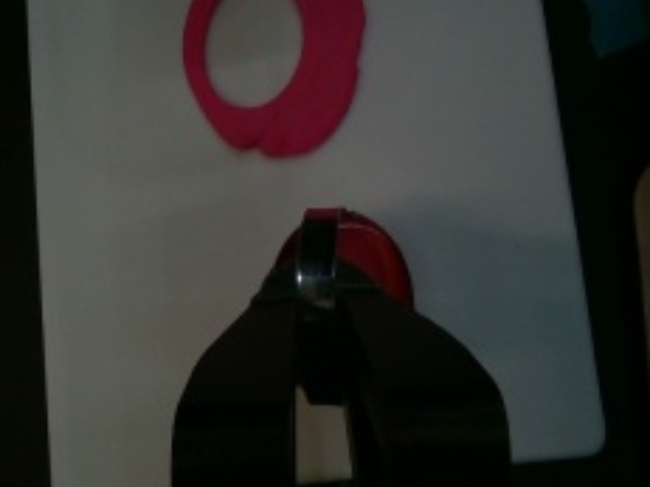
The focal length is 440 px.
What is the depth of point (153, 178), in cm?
23.5
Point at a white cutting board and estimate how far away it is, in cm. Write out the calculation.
Position in the image: (156, 235)
Edges: (36, 188), (565, 160)
Span in pixels = sqrt((565 - 36)**2 + (188 - 160)**2) = 530 px
Physical span ~ 27.3 cm
Depth = focal length * physical span / span in pixels = 440 * 27.3 / 530 = 22.7 cm
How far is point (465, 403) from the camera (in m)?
0.072
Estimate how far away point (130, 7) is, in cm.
24.4
